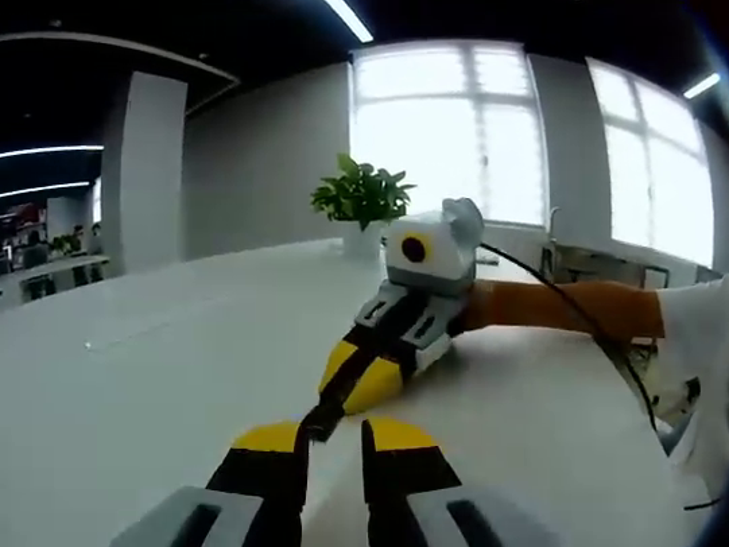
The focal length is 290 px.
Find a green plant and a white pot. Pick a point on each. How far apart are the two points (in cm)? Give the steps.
Green plant: pixel (361, 193), depth ~ 91.2 cm
White pot: pixel (363, 240), depth ~ 94.8 cm
Offset in the image plane ~ 15.6 cm
Depth offset = 94.8 - 91.2 = 3.6 cm
Total distance = sqrt(offset in the image plane**2 + depth offset**2) = sqrt(15.6**2 + 3.6**2) = 16.0 cm
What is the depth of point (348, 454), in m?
0.15
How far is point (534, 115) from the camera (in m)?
1.53
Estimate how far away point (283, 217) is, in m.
2.80
